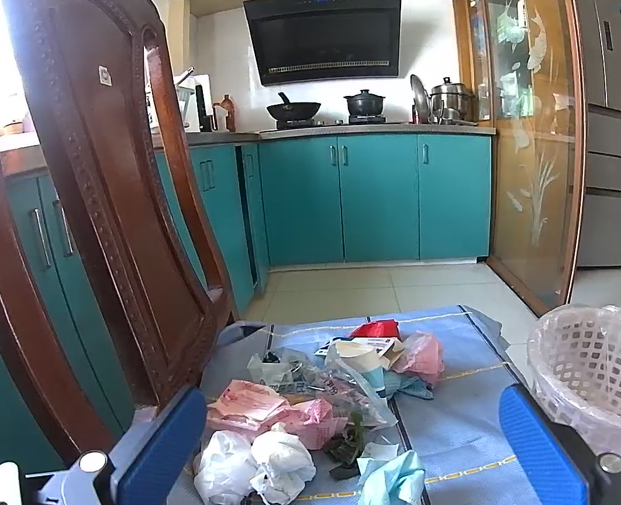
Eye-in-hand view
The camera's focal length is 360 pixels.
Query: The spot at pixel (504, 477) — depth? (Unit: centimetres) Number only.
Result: 24.9
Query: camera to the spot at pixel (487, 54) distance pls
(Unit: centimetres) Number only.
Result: 165.3
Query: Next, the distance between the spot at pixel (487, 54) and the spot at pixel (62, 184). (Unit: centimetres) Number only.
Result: 214.5
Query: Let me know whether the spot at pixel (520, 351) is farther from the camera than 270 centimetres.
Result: No.
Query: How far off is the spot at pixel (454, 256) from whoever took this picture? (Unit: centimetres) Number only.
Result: 193.7
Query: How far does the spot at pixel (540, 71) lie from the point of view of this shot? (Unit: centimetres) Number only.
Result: 113.1
